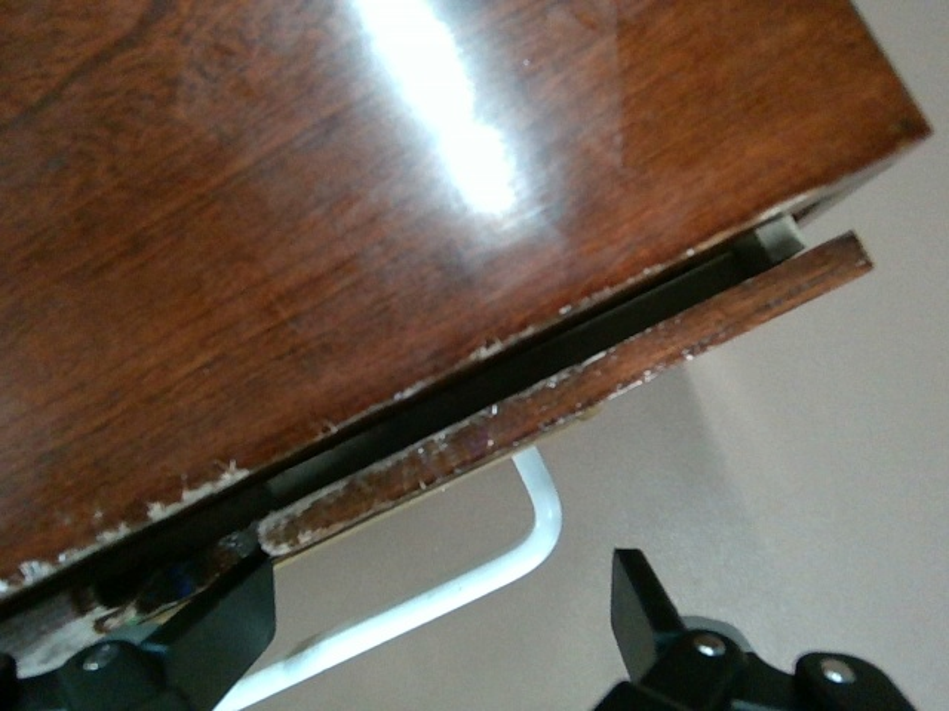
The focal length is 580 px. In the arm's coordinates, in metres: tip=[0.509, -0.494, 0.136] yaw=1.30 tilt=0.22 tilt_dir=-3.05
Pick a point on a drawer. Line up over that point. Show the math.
Drawer: at (593, 402)
Going straight down, the gripper lands at: (482, 509)
Offset right in the image ≈ 0.039 m
Offset up in the image ≈ 0.048 m
Image right, in the arm's axes = (cos(yaw), sin(yaw)) = (cos(1.30), sin(1.30)) = (0.267, 0.964)
Image up, in the arm's axes = (-sin(yaw), cos(yaw)) = (-0.964, 0.267)
Move = offset right × image right + offset up × image up = 0.039 × (0.267, 0.964) + 0.048 × (-0.964, 0.267) = (-0.036, 0.050) m
New position = tip + move = (0.509, -0.494) + (-0.036, 0.050) = (0.473, -0.444) m
Distance to move = √((-0.036)² + 0.050²) = 0.062 m
Lined up before moving (within 0.02 m)? 0.062 ≥ 0.02, so no
